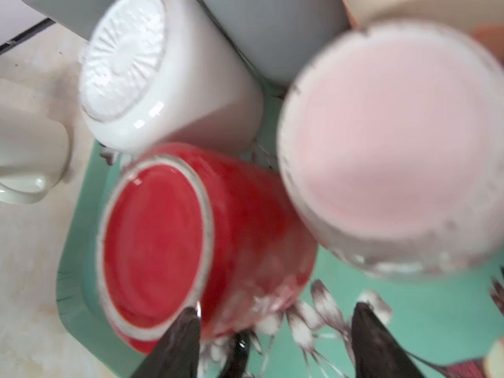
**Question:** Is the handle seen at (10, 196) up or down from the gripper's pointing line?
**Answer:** down

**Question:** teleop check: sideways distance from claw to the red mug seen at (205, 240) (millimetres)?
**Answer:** left by 28 millimetres

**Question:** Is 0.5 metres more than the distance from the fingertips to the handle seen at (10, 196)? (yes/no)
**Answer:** yes

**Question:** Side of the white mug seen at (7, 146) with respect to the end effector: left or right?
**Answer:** left

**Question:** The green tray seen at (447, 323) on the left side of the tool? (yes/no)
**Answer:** no

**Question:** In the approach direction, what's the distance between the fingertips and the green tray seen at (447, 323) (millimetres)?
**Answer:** approximately 29 millimetres

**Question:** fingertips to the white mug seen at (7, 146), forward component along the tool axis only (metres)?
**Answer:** approximately 0.194 metres

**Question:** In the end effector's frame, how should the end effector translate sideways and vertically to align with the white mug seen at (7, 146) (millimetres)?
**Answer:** left by 268 millimetres, down by 27 millimetres

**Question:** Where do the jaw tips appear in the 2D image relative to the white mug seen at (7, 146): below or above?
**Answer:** below

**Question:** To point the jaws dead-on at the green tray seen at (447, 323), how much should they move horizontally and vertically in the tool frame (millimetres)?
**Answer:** right by 84 millimetres, down by 40 millimetres

